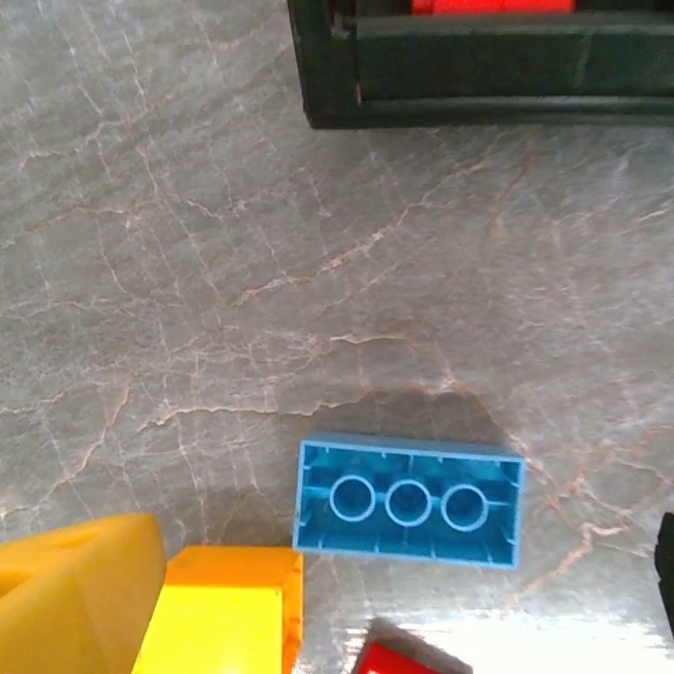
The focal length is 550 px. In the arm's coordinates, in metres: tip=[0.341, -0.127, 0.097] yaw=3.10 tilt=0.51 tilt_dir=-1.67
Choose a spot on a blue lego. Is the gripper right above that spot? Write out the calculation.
Blue lego: at (388, 497)
Spot straight below the gripper: (398, 469)
Offset right in the picture ~ -0.003 m
Offset up in the picture ~ -0.007 m
Picture right, in the arm's axes = (cos(yaw), sin(yaw)) = (cos(3.10), sin(3.10)) = (-0.999, 0.042)
Picture up, in the arm's axes = (-sin(yaw), cos(yaw)) = (-0.042, -0.999)
Move = offset right * picture right + offset up * picture up = -0.003 * (-0.999, 0.042) + (-0.007) * (-0.042, -0.999) = (0.003, 0.007) m
Target = tip + move = (0.341, -0.127) + (0.003, 0.007) = (0.344, -0.120) m
Distance to move = sqrt(0.003**2 + 0.007**2) = 0.008 m
Lined up (within 0.02 m)? 0.008 < 0.02, so yes
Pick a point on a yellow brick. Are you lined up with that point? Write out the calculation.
Yellow brick: at (228, 611)
Spot straight below the gripper: (398, 469)
Offset right in the picture ~ -0.046 m
Offset up in the picture ~ -0.035 m
Picture right, in the arm's axes = (cos(yaw), sin(yaw)) = (cos(3.10), sin(3.10)) = (-0.999, 0.042)
Picture up, in the arm's axes = (-sin(yaw), cos(yaw)) = (-0.042, -0.999)
Move = offset right * picture right + offset up * picture up = -0.046 * (-0.999, 0.042) + (-0.035) * (-0.042, -0.999) = (0.047, 0.033) m
Target = tip + move = (0.341, -0.127) + (0.047, 0.033) = (0.388, -0.094) m
Distance to move = sqrt(0.047**2 + 0.033**2) = 0.057 m
Lined up (within 0.02 m)? 0.057 >= 0.02, so no
